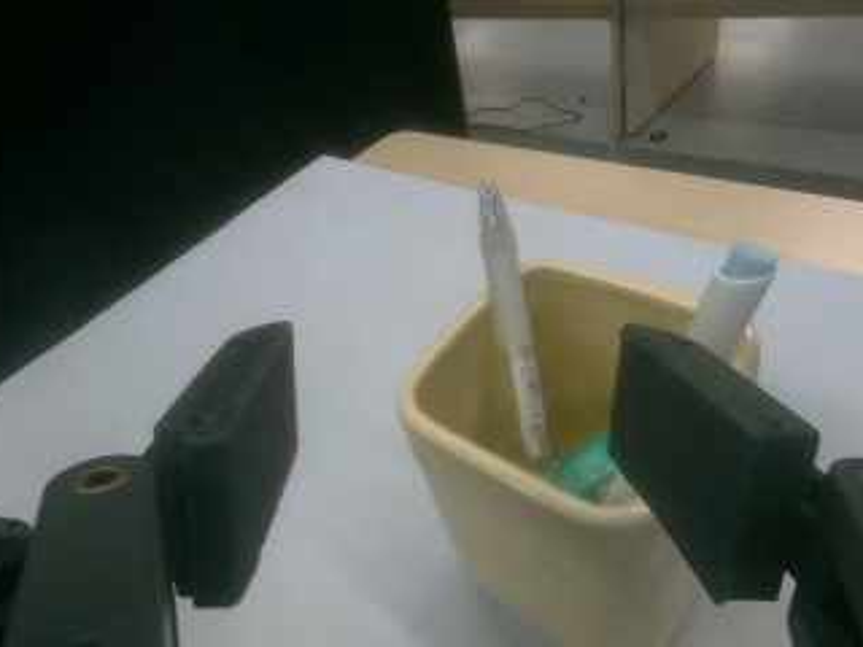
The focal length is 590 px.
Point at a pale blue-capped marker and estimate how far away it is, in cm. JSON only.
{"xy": [732, 295], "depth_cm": 13.8}
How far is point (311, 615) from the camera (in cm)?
24.8
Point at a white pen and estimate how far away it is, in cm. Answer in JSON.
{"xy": [513, 351], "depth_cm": 19.0}
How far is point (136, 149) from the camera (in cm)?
105.8
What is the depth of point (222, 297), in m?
0.441
